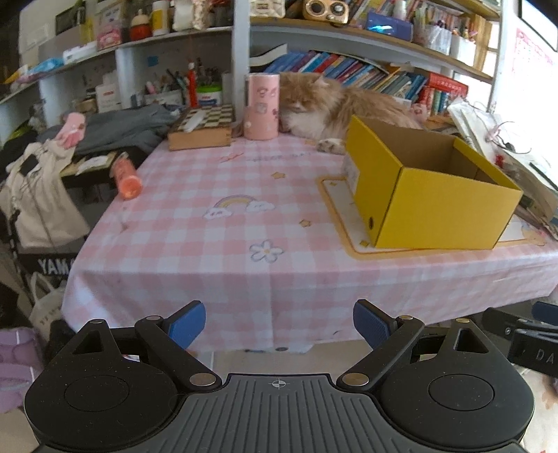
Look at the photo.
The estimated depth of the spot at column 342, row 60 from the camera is 68cm.
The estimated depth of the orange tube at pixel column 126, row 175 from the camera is 37cm.
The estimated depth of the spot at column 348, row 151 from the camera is 43cm.
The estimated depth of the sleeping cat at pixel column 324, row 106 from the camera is 59cm.
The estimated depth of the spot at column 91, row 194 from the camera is 87cm.
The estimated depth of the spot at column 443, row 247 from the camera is 32cm.
